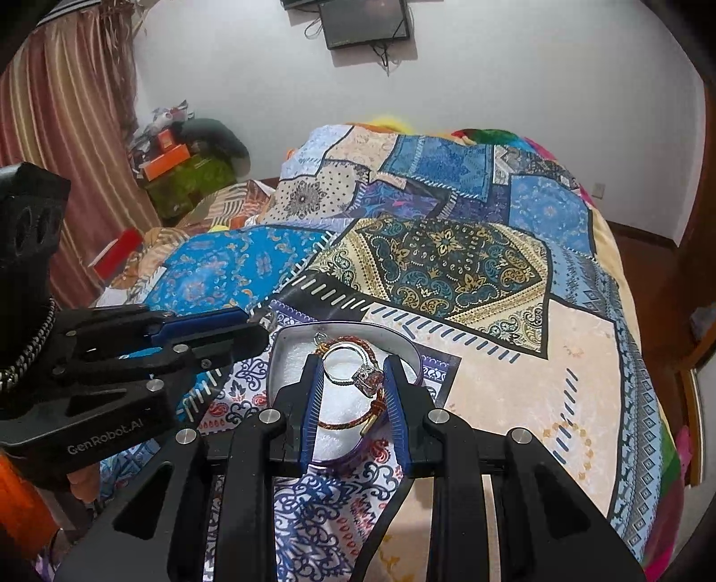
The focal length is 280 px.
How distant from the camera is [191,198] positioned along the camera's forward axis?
3.645 ft

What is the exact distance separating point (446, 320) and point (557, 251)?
185 mm

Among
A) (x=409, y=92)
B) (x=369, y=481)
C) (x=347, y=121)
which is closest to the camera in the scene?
(x=369, y=481)

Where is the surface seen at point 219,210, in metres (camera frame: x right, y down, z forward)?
(-0.510, -0.340, 0.975)

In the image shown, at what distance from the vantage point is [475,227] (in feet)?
0.898

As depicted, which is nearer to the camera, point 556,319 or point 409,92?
point 556,319

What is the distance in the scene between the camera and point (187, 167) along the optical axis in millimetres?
1231

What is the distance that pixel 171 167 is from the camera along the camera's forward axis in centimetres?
116.7

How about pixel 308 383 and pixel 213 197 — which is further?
pixel 213 197

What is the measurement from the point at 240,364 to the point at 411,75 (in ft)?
4.529

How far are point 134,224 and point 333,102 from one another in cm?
142.2

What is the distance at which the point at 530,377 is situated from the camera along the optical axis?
0.172 m

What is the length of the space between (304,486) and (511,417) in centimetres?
14.4

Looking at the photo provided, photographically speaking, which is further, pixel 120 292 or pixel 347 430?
pixel 120 292

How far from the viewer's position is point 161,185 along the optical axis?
126.1cm

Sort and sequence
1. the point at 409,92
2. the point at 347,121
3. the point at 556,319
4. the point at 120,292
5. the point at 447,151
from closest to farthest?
the point at 556,319 < the point at 447,151 < the point at 120,292 < the point at 409,92 < the point at 347,121

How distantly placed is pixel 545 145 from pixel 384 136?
99.4cm

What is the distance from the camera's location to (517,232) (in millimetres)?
287

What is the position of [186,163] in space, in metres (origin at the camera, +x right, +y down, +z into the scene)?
(-0.901, -0.737, 1.219)

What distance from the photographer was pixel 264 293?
0.888 ft

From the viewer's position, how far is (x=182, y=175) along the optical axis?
1221mm

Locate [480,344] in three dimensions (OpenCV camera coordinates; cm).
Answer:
(10.3, 3.8, 19.7)

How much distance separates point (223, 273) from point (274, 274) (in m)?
0.070
